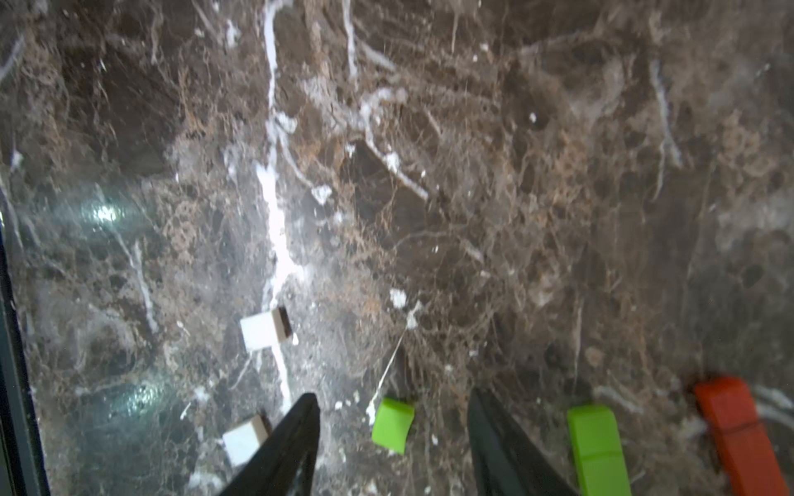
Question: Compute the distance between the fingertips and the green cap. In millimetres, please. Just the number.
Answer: 48

